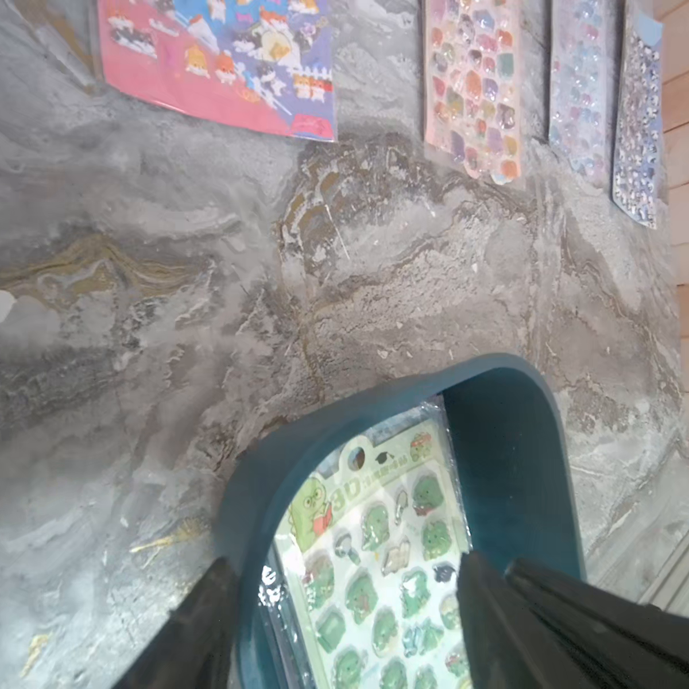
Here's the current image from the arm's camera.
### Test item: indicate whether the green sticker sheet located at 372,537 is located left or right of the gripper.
right

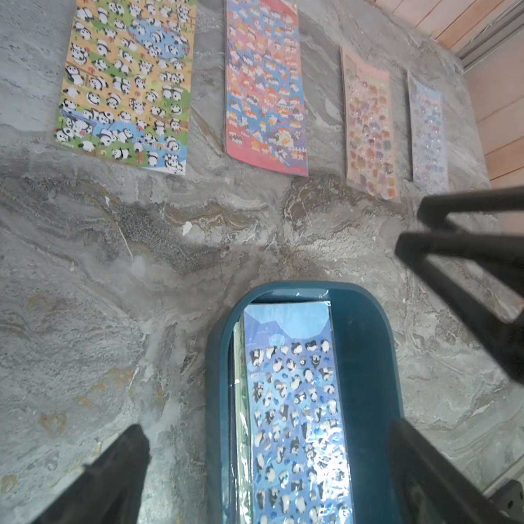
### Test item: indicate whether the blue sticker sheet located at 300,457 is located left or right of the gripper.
right

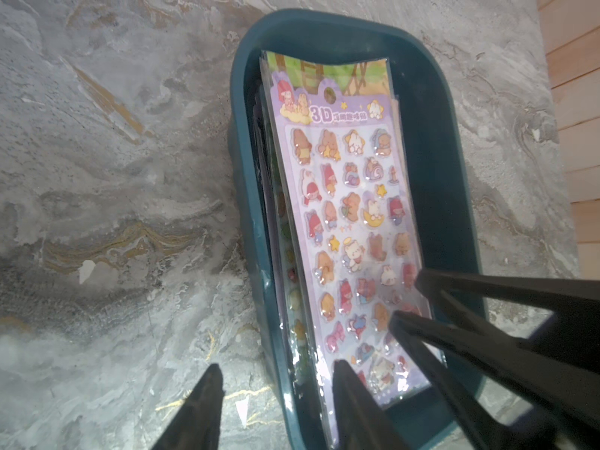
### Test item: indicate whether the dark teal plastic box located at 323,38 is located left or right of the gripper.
right

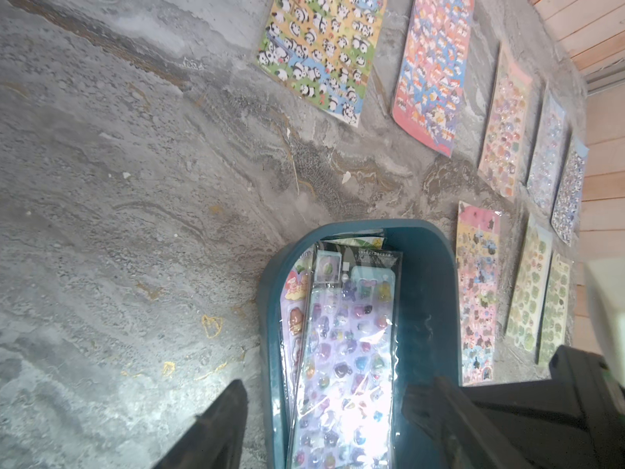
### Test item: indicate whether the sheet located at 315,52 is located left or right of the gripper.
left

